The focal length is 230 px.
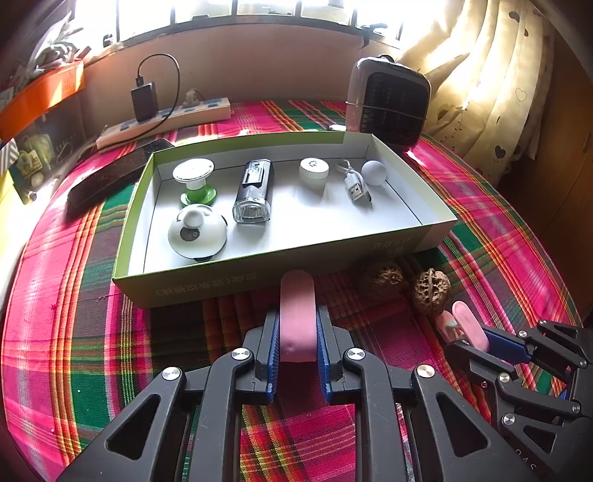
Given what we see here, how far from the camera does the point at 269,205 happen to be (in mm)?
169

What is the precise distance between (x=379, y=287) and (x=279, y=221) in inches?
3.56

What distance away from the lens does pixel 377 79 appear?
0.209 metres

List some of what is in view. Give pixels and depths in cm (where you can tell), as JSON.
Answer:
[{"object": "dark phone", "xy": [115, 178], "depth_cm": 18.9}, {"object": "green-and-white box", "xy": [208, 287], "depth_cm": 11.8}, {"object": "walnuts", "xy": [432, 291], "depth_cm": 12.1}, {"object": "power strip", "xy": [170, 123], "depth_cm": 29.0}, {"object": "USB cable", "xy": [356, 187]}, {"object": "bike light", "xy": [254, 191], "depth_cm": 16.2}]

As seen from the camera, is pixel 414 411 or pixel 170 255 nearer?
pixel 414 411

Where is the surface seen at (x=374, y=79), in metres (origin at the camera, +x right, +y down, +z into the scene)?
(0.096, -0.212, 0.210)

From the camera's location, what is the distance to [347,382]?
6.8 centimetres

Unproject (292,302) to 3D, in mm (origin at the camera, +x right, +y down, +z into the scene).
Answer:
(-2, 25, 109)

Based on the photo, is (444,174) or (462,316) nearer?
(462,316)

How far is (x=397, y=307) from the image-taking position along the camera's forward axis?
13.9 centimetres

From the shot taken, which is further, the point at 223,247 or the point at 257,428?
the point at 223,247

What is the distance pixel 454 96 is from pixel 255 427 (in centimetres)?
76.8

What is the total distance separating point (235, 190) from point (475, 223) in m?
0.271

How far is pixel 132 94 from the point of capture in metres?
0.234

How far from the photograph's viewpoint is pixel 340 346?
0.277 ft

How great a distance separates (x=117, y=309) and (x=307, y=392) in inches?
5.19

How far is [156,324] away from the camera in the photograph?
0.378ft

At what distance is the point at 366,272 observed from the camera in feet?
0.431
